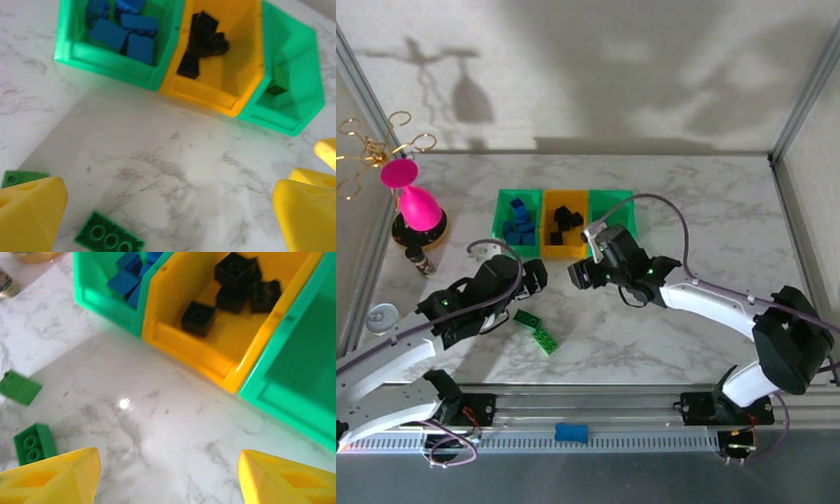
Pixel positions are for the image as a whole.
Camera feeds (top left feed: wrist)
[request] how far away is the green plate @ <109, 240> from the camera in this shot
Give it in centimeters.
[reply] 20.2 centimeters
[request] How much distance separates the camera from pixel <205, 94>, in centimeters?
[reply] 26.9 centimeters
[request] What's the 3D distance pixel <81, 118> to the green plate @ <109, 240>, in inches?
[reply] 5.4 inches
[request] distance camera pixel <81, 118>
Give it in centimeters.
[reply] 24.2 centimeters
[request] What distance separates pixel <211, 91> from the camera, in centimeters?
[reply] 26.8 centimeters
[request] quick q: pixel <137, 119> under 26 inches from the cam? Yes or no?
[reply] yes
